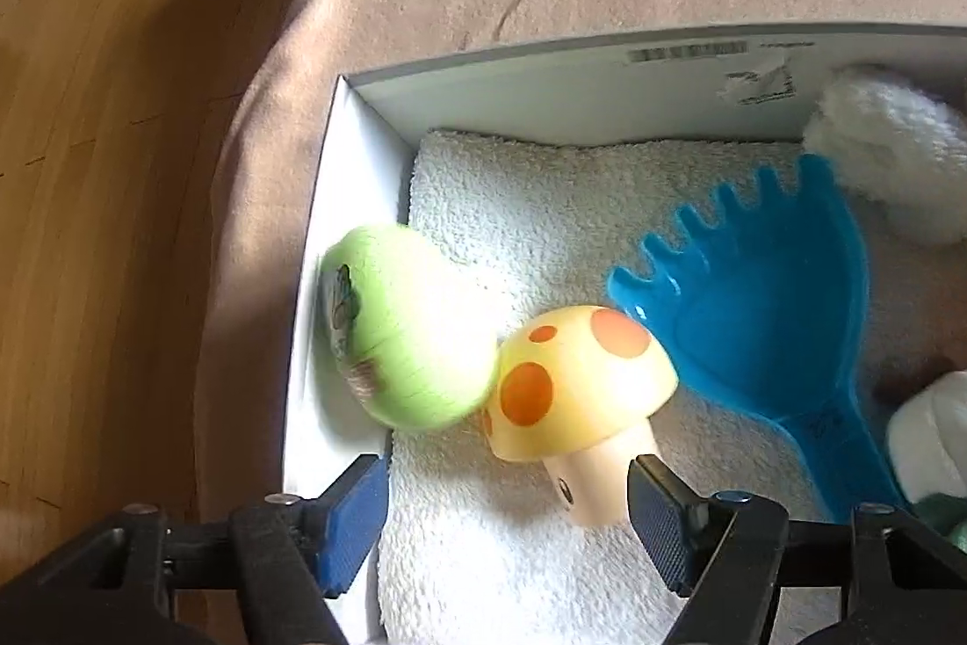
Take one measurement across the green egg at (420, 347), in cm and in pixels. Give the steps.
True span ≈ 6.6 cm
Edge pixels: (353, 230), (462, 418)
Apparent span = sqrt((462 - 353)^2 + (418 - 230)^2) = 217 px
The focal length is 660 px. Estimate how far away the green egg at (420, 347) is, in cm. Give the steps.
Distance = focal length * true span / apparent span = 660 * 6.6 / 217 = 20.1 cm
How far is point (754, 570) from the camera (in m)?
0.079
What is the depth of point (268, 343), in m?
0.323
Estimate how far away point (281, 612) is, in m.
0.069
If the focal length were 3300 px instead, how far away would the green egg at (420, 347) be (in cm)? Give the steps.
Distance = focal length * true span / apparent span = 3300 * 6.6 / 217 = 100.4 cm
